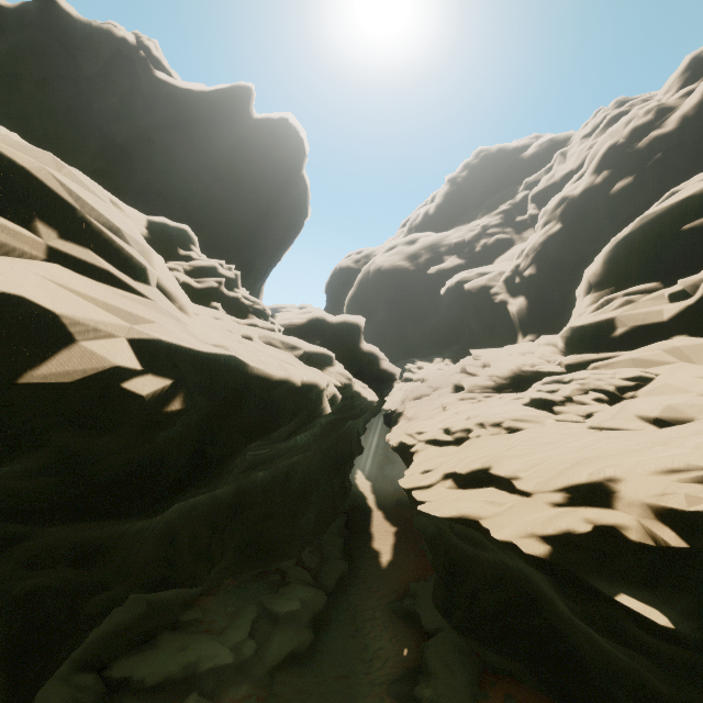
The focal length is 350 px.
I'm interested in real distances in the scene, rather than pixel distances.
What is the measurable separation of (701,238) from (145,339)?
2281 cm

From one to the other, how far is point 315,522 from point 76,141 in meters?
35.5

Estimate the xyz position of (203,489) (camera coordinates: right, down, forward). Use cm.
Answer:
(-248, 231, 589)

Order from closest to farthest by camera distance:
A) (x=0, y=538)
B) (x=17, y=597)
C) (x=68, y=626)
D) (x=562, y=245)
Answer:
(x=0, y=538)
(x=17, y=597)
(x=68, y=626)
(x=562, y=245)

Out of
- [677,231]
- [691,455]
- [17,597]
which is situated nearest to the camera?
[691,455]

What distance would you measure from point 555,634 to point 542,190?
63452mm

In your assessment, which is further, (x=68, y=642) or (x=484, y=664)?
(x=484, y=664)

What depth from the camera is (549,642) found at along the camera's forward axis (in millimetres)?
10742

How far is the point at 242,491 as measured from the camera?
12031 mm

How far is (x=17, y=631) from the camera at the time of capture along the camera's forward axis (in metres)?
6.64

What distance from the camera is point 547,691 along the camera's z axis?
12.2 meters

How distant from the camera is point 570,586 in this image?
582cm

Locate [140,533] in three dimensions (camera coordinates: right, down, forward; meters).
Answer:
(-4.24, 3.64, 7.04)

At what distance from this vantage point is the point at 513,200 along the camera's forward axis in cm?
6450

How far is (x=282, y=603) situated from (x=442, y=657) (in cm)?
779

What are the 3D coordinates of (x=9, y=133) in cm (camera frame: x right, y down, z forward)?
(-786, -501, 808)

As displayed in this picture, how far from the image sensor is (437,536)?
1378cm

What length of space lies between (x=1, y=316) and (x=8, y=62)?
4012 centimetres

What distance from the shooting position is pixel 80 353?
3.07m

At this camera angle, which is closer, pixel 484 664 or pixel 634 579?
pixel 634 579

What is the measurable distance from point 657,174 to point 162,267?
4094 cm

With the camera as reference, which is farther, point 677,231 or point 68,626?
point 677,231

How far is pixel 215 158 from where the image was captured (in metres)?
33.9
